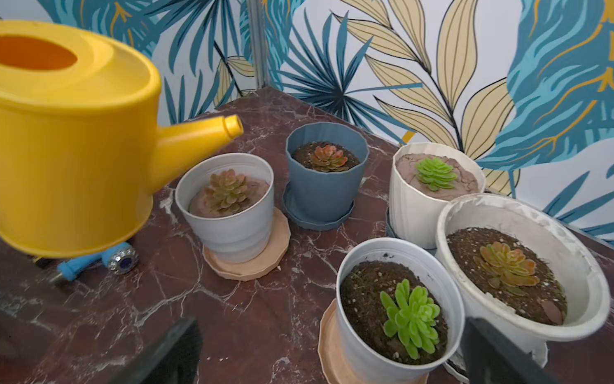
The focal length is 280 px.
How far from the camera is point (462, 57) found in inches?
19.87

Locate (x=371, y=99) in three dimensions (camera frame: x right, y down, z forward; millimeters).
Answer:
(167, -221, 688)

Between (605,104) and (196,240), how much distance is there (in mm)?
697

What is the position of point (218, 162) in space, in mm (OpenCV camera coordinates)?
(-134, -44, 440)

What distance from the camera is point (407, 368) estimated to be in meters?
0.23

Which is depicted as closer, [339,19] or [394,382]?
[394,382]

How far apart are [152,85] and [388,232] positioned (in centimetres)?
40.1

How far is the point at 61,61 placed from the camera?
0.18 meters

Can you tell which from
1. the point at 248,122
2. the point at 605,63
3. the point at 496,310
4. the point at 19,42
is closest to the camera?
the point at 19,42

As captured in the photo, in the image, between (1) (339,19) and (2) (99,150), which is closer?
(2) (99,150)

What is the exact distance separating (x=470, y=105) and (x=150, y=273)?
640mm

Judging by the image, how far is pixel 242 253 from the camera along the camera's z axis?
41.2cm

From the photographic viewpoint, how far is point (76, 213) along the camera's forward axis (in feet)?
0.63

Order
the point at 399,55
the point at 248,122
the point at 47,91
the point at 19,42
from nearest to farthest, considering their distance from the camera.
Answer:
the point at 47,91 < the point at 19,42 < the point at 399,55 < the point at 248,122

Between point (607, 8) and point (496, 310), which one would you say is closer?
point (496, 310)

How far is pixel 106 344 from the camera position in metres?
0.38

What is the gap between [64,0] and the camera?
522 mm

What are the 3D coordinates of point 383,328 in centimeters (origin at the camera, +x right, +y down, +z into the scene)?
(7.5, 12.2, 27.0)

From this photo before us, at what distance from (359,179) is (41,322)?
45.7cm

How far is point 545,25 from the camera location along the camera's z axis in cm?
40.4

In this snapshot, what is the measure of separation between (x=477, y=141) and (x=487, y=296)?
16.41 inches

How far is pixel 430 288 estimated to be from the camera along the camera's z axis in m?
0.33

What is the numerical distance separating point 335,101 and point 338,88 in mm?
36
